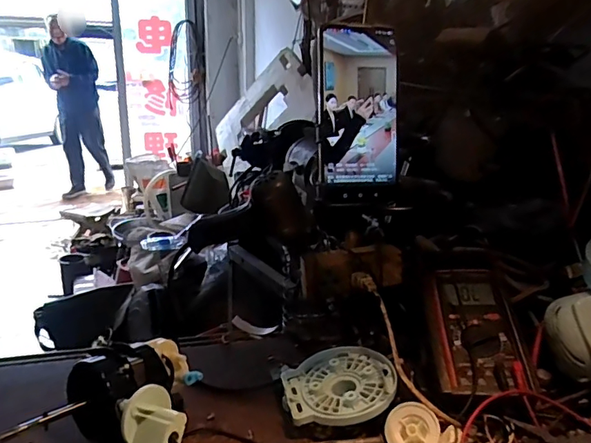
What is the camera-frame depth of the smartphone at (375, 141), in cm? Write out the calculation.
Edges: (356, 25), (355, 201)
Actual size parallel to the image plane ≈ 16.2 cm
Size in pixels = sqrt((356 - 355)^2 + (201 - 25)^2) = 176 px
Focal length ≈ 480 px
Distance = focal length * actual size / size in pixels = 480 * 16.2 / 176 = 44.2 cm
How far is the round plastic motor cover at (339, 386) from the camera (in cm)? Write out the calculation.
Edges: (282, 384), (397, 384)
Actual size parallel to the image plane ≈ 13.1 cm
Size in pixels = 397 - 282 = 115 px
Distance = focal length * actual size / size in pixels = 480 * 13.1 / 115 = 54.7 cm
